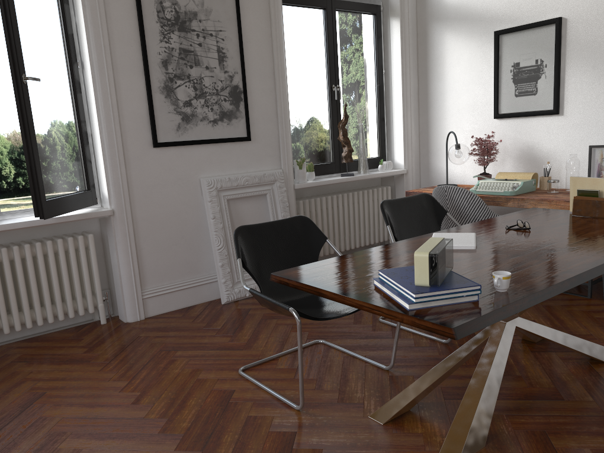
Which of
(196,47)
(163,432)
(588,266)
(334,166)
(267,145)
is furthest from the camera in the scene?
(334,166)

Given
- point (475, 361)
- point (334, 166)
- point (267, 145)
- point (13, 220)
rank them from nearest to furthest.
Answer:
1. point (475, 361)
2. point (13, 220)
3. point (267, 145)
4. point (334, 166)

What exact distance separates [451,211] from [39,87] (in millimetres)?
3106

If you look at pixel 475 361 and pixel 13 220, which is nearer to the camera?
pixel 475 361

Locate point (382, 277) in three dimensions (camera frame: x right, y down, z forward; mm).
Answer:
(317, 201, 2070)

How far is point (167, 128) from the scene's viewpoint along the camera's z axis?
163 inches

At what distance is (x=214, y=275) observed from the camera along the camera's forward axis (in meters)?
4.53

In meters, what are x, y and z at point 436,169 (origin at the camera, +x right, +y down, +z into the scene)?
(1.49, -0.64, 5.84)

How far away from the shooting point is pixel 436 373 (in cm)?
257

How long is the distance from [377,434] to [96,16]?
3.32m

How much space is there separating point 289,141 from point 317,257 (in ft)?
6.28

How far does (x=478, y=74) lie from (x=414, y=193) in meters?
1.37

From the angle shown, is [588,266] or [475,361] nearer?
[588,266]

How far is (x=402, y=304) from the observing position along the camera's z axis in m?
1.83

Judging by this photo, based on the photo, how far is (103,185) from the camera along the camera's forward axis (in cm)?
397

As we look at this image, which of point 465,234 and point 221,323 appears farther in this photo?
point 221,323

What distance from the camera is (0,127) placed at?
6.37 meters

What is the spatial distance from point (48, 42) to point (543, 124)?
4.12 m

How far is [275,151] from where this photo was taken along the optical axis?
480cm

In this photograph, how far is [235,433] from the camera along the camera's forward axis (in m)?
2.45

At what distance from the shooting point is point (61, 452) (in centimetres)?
239

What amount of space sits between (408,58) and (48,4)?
355 cm

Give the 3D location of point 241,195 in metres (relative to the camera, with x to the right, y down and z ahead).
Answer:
(-0.53, -0.27, 4.57)
